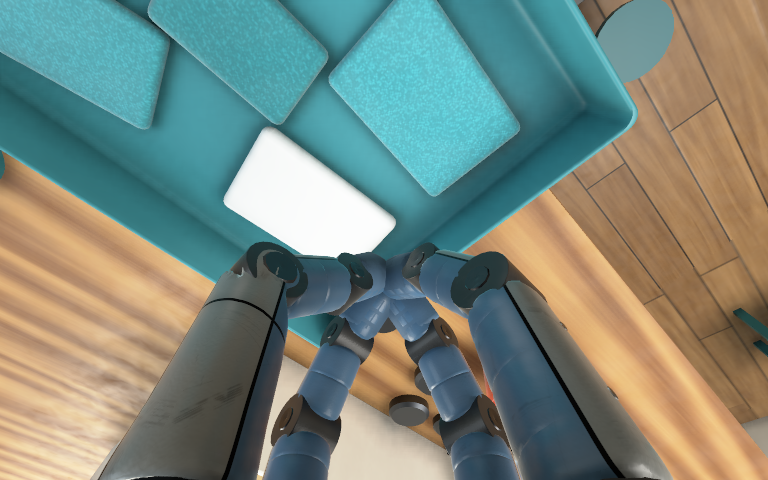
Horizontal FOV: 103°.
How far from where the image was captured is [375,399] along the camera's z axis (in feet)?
1.50

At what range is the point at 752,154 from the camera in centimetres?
94.5

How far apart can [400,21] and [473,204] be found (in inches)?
5.94

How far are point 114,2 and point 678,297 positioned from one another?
1.76m

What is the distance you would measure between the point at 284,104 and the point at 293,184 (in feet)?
0.21

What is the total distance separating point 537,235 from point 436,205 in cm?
10.8

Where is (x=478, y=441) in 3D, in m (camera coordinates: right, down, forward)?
(0.030, 0.063, 0.097)

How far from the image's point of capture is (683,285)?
1209 millimetres

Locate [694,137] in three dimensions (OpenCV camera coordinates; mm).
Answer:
(934, -308, 926)

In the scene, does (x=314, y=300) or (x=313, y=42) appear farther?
(x=313, y=42)

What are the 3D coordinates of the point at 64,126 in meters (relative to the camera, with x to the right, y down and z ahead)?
(-0.270, -0.096, 0.261)

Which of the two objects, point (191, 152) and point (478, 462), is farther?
point (191, 152)

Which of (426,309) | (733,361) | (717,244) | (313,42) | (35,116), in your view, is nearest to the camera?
(426,309)

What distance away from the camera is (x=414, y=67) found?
0.22 meters

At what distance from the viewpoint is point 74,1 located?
207 millimetres

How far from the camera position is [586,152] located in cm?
20.6

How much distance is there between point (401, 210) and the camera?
0.29 meters

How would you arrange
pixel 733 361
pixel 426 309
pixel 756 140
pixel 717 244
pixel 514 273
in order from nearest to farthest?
pixel 514 273 → pixel 426 309 → pixel 756 140 → pixel 717 244 → pixel 733 361

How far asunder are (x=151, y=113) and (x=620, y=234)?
134.6 centimetres

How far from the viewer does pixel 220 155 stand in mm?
271

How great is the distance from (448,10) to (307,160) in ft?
0.49

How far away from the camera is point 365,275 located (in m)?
0.11
